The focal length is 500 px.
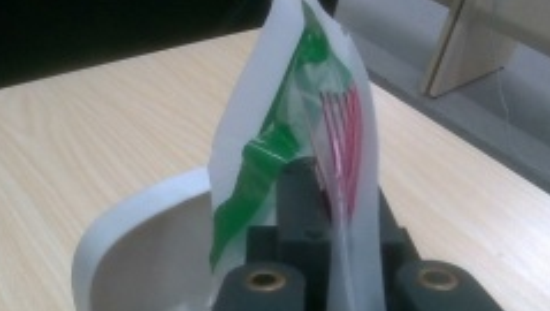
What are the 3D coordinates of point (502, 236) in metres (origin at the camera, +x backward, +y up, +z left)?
(-0.422, -0.068, -0.193)

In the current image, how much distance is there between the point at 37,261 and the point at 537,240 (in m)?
0.392

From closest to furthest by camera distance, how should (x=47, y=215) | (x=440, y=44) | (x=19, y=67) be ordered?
(x=47, y=215)
(x=19, y=67)
(x=440, y=44)

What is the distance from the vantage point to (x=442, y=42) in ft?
5.691

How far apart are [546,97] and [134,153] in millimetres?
2118

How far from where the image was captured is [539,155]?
5.878ft

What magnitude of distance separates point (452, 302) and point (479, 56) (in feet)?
6.765

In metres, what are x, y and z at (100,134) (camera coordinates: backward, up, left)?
(-0.442, 0.018, 0.154)

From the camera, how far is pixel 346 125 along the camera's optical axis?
0.301ft

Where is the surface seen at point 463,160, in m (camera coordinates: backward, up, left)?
(-0.499, -0.005, -0.188)

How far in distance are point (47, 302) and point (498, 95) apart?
207.4 cm

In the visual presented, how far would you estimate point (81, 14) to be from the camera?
767 millimetres

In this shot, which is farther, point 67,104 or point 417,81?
point 417,81

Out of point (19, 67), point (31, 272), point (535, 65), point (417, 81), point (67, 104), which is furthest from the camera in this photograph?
point (535, 65)

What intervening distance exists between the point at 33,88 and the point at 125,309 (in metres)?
0.384

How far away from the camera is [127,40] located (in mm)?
849

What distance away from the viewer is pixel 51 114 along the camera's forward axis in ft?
1.489

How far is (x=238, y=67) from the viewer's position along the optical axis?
565 millimetres

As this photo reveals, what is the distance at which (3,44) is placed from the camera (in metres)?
0.704

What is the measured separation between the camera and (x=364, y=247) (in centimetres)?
7.9

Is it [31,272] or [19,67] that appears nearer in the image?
[31,272]

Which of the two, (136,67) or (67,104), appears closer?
(67,104)

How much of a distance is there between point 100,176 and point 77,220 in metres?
0.049
